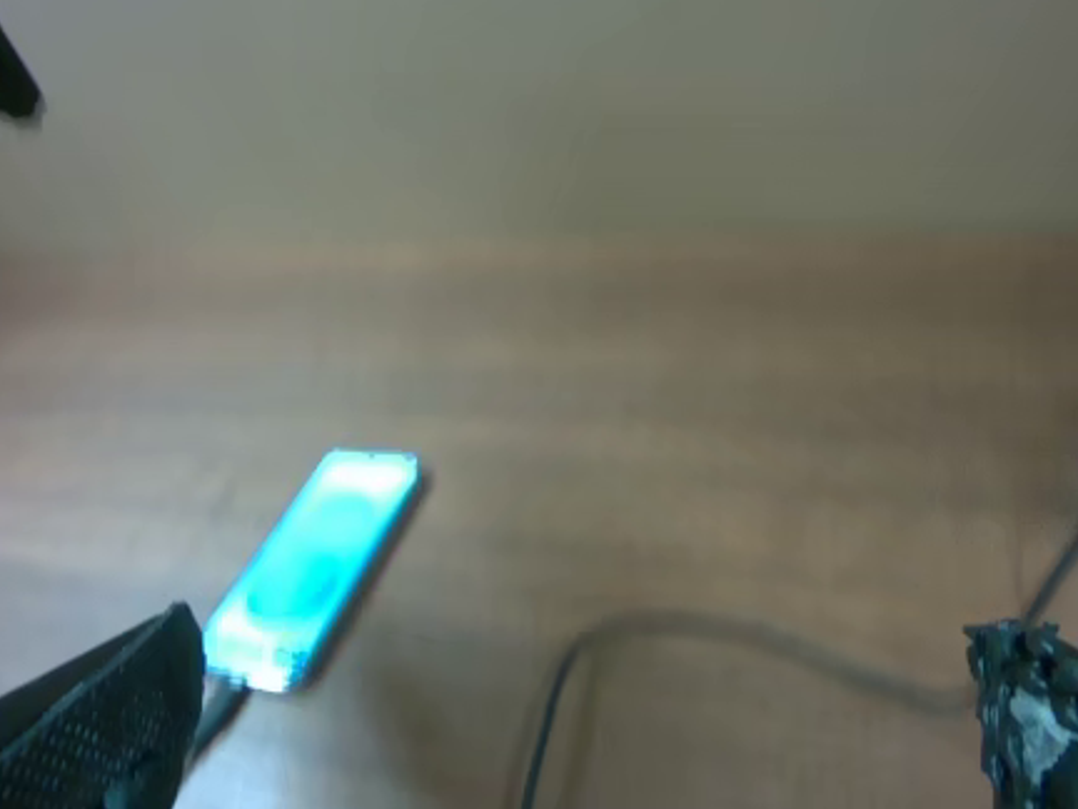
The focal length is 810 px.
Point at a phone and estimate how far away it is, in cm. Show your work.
Location: (288, 610)
Edge pixels: (237, 679), (398, 453)
Apparent size = √((398 - 237)² + (679 - 453)²) = 277 px
Actual size ≈ 15.1 cm
Depth = focal length × actual size / apparent size = 810 × 15.1 / 277 = 44.2 cm
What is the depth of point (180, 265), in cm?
79.1
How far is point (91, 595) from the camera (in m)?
0.449
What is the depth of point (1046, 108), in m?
0.562
